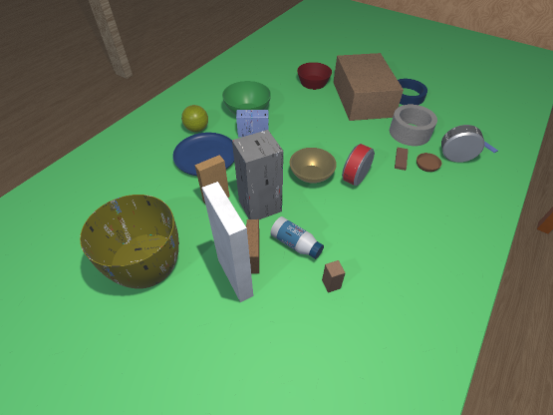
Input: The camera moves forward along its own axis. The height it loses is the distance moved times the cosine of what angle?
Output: 41°
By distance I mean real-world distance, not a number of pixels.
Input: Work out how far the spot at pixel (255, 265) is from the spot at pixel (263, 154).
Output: 7.6 in
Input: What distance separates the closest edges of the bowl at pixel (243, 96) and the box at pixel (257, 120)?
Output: 0.5 in
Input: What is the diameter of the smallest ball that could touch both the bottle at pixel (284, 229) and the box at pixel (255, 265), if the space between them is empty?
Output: 0.8 in
